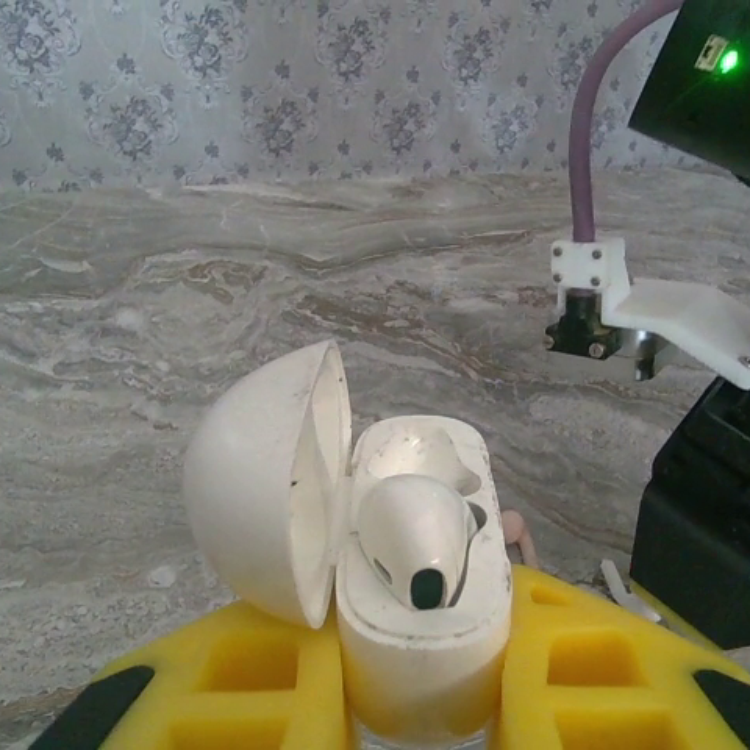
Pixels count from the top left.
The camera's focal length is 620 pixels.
Question: If the arm is centered on the seated earbud located at <413, 538> and needs to be centered on the hinged lid, does it move left or right in the camera view?
Answer: Left

Question: If the hinged lid's image x-coordinate (increasing rightward) were mistakenly reported using the seated earbud located at <413, 538>'s, would the value be too small or too large?
Answer: Too large

Question: Would making a life-size cutout of the seated earbud located at <413, 538> as large as the charging case located at <428, 608> really is require scaling it down?
Answer: No

Question: If someone claimed the seated earbud located at <413, 538> is smaller than the charging case located at <428, 608>, would they be in error?
Answer: No

